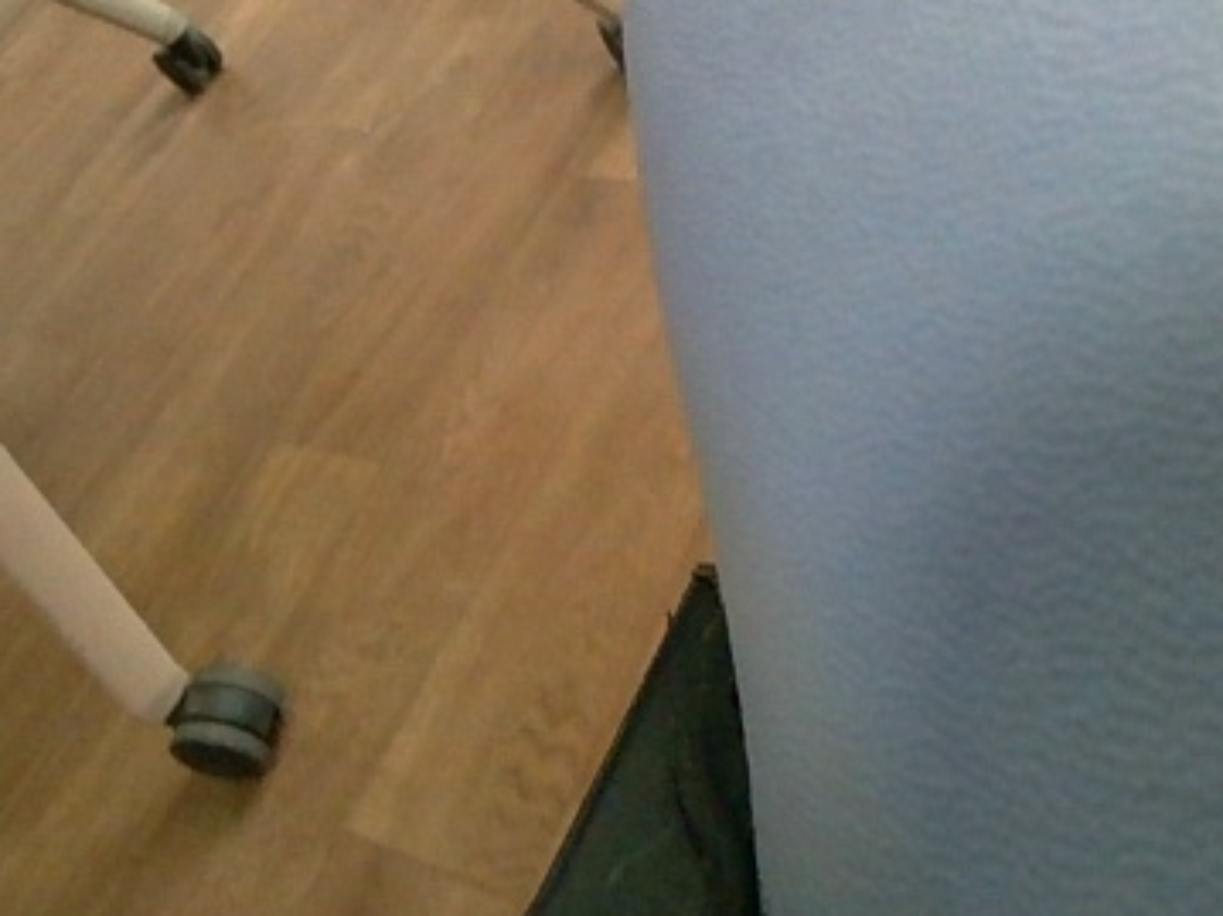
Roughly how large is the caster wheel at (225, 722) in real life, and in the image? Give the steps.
Physical size ≈ 5.4 cm
Edges: (212, 776), (238, 670)
Size in pixels = √((238 − 212)² + (776 − 670)²) = 109 px
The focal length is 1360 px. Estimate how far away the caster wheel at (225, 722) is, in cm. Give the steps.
Depth = focal length × physical size / size in pixels = 1360 × 5.4 / 109 = 67.4 cm
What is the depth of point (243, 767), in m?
0.698
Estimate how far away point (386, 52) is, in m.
1.190
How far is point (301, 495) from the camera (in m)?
0.827
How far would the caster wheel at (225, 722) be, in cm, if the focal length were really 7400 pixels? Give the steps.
Depth = focal length × physical size / size in pixels = 7400 × 5.4 / 109 = 366.6 cm
